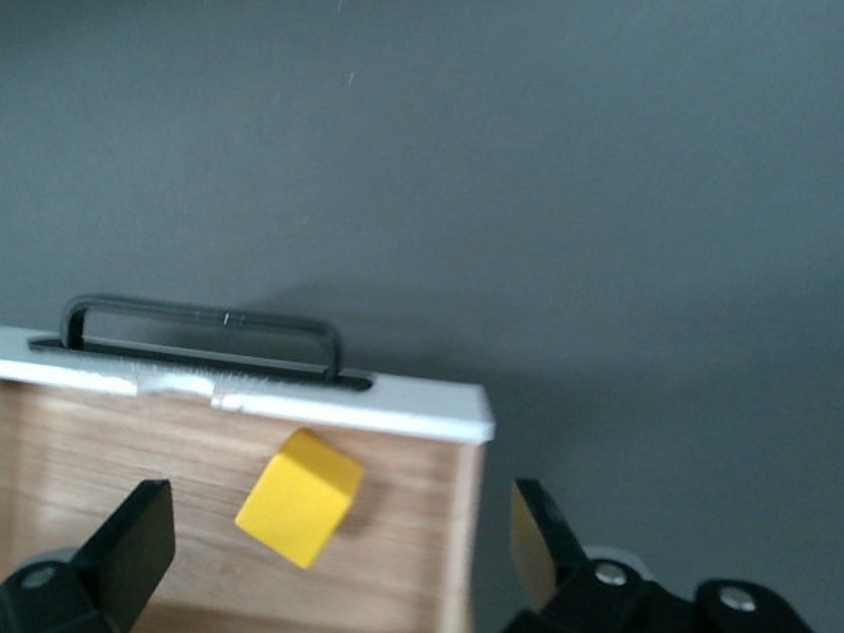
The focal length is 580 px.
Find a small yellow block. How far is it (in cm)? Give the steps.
Pixel: (300, 499)
Endpoints: (270, 546), (333, 449)
Size in pixels = √((333 − 270)² + (546 − 449)²) = 116 px
Actual size ≈ 6.2 cm
Depth = focal length × actual size ÷ size in pixels = 580 × 6.2 ÷ 116 = 31.0 cm
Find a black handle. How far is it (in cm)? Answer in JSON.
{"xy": [117, 304], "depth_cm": 32.9}
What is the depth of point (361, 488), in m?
0.353
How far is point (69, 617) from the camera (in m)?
0.092
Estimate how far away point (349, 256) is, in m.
0.451
